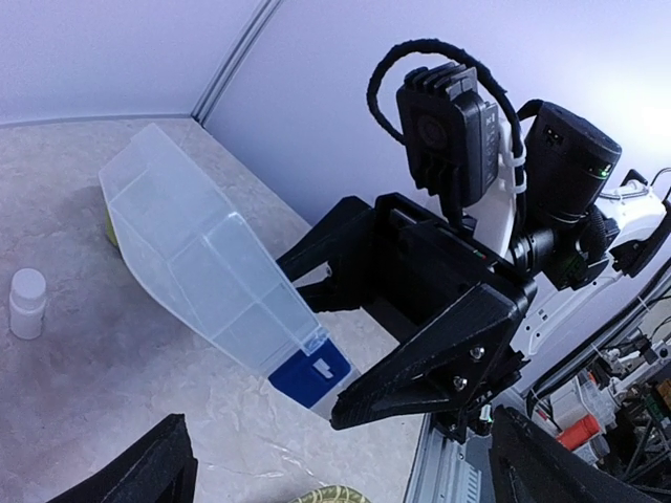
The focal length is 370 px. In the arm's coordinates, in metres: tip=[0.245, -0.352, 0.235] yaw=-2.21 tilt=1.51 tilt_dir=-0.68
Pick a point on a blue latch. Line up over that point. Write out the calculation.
Blue latch: at (309, 372)
Going straight down, the gripper lands: below the image
Offset right in the image ≈ -0.014 m
Offset up in the image ≈ 0.014 m
Image right, in the arm's axes = (cos(yaw), sin(yaw)) = (cos(-2.21), sin(-2.21)) = (-0.597, -0.803)
Image up, in the arm's axes = (-sin(yaw), cos(yaw)) = (0.803, -0.597)
Move = offset right × image right + offset up × image up = -0.014 × (-0.597, -0.803) + 0.014 × (0.803, -0.597) = (0.020, 0.003) m
Goal = tip + move = (0.245, -0.352) + (0.020, 0.003) = (0.265, -0.349) m
Distance to move = √(0.020² + 0.003²) = 0.02022 m
Lined up before moving (within 0.02 m)? 0.02022 ≥ 0.02, so no
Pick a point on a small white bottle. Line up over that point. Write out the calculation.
Small white bottle: at (26, 302)
Going straight down, the gripper lands: below the image
Offset right in the image ≈ -0.163 m
Offset up in the image ≈ 0.106 m
Image right, in the arm's axes = (cos(yaw), sin(yaw)) = (cos(-2.21), sin(-2.21)) = (-0.597, -0.803)
Image up, in the arm's axes = (-sin(yaw), cos(yaw)) = (0.803, -0.597)
Move = offset right × image right + offset up × image up = -0.163 × (-0.597, -0.803) + 0.106 × (0.803, -0.597) = (0.182, 0.068) m
Goal = tip + move = (0.245, -0.352) + (0.182, 0.068) = (0.427, -0.284) m
Distance to move = √(0.182² + 0.068²) = 0.194 m
Lined up before moving (within 0.02 m)? 0.194 ≥ 0.02, so no
